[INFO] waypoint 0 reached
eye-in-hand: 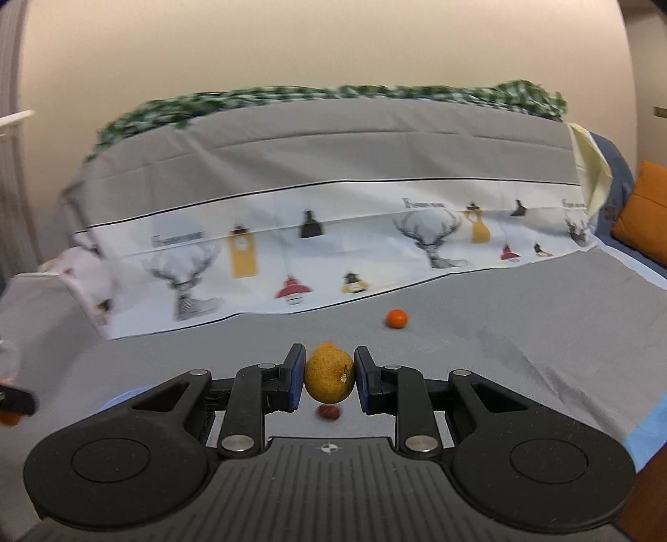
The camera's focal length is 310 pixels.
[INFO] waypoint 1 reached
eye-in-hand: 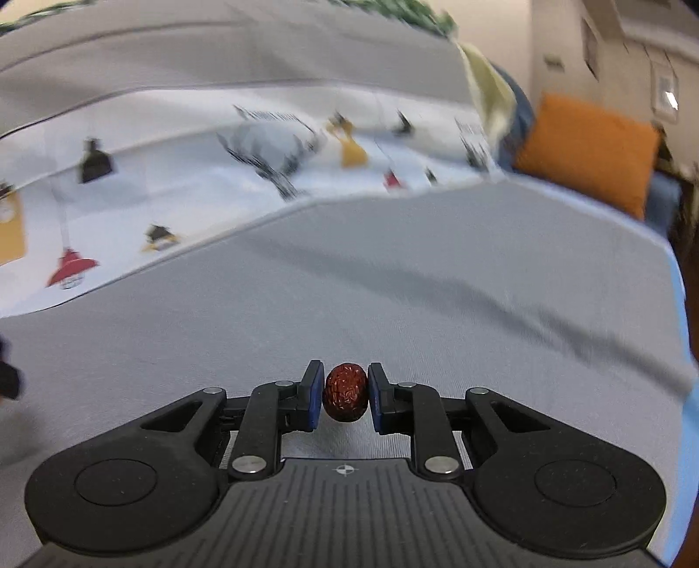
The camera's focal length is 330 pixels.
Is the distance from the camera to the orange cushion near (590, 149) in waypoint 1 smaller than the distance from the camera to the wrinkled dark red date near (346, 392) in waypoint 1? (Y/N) N
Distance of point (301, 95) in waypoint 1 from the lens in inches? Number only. 19.6
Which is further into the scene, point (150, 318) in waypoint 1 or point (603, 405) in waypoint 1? point (150, 318) in waypoint 1
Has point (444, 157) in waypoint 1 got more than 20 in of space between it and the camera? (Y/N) Y
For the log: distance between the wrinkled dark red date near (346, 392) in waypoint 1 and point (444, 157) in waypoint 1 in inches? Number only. 30.1
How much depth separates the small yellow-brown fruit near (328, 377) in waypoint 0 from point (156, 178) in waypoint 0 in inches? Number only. 20.2
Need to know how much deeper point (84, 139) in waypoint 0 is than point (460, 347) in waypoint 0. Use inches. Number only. 7.8
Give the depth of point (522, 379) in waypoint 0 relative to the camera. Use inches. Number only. 15.3
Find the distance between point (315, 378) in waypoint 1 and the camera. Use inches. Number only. 4.5
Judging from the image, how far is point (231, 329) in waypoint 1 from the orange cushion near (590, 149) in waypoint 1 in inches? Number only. 46.2
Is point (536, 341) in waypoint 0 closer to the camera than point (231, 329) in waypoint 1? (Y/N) N
